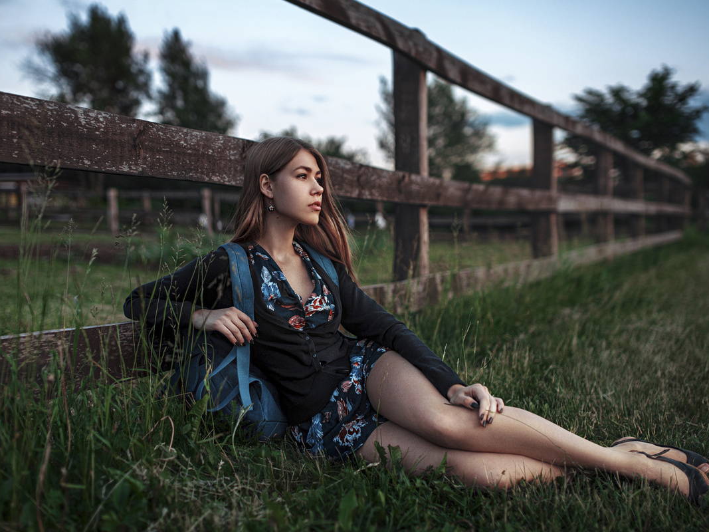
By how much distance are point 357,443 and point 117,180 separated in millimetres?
39386

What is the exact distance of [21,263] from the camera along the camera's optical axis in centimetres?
138

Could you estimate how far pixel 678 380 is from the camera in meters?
2.69

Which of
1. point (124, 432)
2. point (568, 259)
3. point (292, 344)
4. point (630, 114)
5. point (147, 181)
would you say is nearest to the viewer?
point (124, 432)

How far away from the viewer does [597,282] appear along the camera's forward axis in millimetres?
5022

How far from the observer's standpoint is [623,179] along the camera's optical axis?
33.5 ft

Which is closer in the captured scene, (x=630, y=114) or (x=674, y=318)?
(x=674, y=318)

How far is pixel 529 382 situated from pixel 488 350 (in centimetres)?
35

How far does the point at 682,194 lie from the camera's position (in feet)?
47.4

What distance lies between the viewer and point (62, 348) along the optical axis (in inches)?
61.9

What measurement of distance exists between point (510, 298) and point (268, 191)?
92.9 inches

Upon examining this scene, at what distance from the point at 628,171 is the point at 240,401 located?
33.0 ft

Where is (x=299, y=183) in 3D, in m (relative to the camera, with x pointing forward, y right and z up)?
(1.95, -0.22, 0.33)

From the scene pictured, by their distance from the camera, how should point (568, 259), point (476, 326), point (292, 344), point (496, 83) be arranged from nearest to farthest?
point (292, 344)
point (476, 326)
point (496, 83)
point (568, 259)

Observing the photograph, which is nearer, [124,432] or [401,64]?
[124,432]

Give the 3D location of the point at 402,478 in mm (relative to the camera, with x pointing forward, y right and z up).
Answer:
(1544, 150, -666)

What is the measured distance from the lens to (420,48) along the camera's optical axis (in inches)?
128

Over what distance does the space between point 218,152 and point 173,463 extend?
1.22 meters

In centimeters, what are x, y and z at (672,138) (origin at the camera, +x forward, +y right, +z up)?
(2309, 1476, 590)

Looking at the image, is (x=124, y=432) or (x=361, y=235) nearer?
(x=124, y=432)

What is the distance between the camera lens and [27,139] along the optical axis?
1.49 meters

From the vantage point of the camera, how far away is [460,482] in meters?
1.58

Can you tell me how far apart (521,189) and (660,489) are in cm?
340
